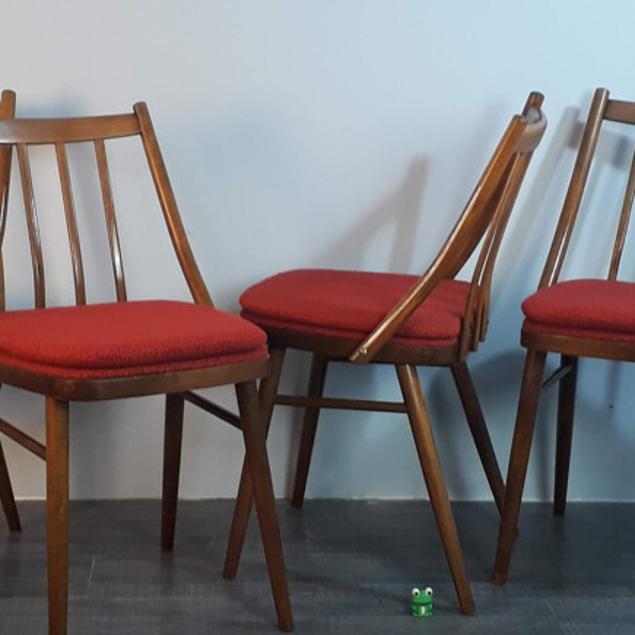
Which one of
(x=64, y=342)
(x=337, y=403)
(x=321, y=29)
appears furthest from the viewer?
(x=321, y=29)

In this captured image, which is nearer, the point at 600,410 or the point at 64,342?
the point at 64,342

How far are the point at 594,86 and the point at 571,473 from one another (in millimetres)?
844

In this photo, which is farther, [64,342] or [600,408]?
[600,408]

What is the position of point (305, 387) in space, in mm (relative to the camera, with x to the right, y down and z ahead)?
(-26, 152, 2838)

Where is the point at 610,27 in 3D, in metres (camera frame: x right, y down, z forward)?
(0.61, -0.61, 2.77)

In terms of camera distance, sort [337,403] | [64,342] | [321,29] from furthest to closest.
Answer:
1. [321,29]
2. [337,403]
3. [64,342]

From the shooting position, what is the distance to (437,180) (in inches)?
110

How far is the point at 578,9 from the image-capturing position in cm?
276

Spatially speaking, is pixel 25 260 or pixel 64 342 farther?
pixel 25 260

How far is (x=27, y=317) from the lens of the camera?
6.99 feet

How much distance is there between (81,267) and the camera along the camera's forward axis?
2398 millimetres

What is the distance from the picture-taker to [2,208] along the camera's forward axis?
2.47m

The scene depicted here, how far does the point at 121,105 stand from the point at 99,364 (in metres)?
0.93

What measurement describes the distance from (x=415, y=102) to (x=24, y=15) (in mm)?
834

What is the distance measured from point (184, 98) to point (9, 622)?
1129 mm

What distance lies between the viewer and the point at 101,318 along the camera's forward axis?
2.11 m

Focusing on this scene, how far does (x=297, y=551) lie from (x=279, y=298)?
1.77 ft

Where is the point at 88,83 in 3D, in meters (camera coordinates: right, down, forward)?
(-0.48, -0.48, 2.68)

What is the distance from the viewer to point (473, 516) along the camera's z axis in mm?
2808

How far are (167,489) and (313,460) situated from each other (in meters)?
0.45

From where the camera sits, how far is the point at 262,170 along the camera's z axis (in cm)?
275

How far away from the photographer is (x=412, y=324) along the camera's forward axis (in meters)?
2.22
